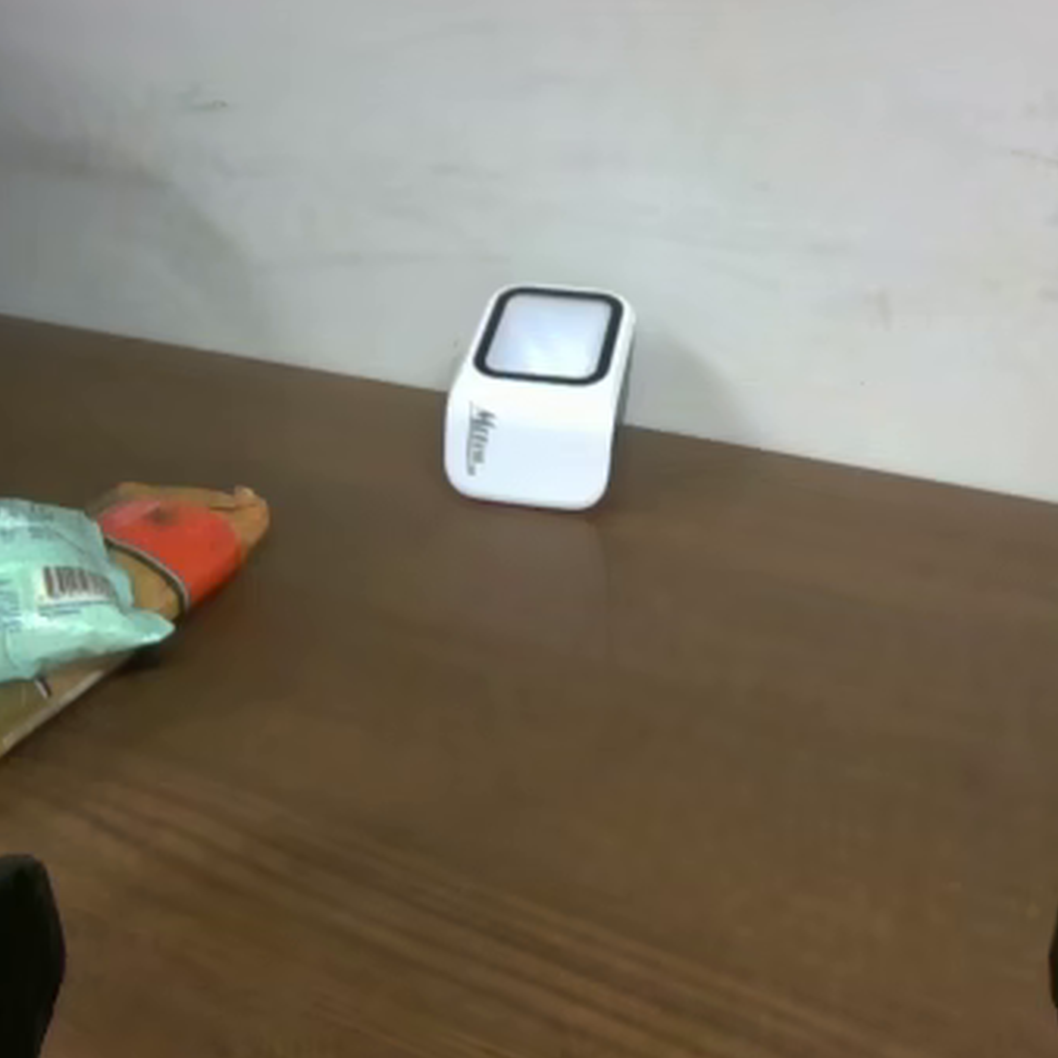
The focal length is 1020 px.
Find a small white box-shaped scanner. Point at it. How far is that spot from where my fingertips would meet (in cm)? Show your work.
Where the fingertips would meet: at (549, 913), depth ≈ 9.5 cm
Small white box-shaped scanner: at (536, 399), depth ≈ 53.2 cm
Ahead = object depth − fingertip depth = 53.2 − 9.5 = 43.7 cm
Right of the fingertips ≈ -0.7 cm
Down from the fingertips ≈ -10.9 cm
Distance = √(ahead² + right² + down²) = √(43.7² + (-0.7)² + (-10.9)²) = 45.0 cm
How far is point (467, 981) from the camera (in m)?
0.289
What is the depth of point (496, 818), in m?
0.346
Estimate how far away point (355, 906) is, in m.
0.311
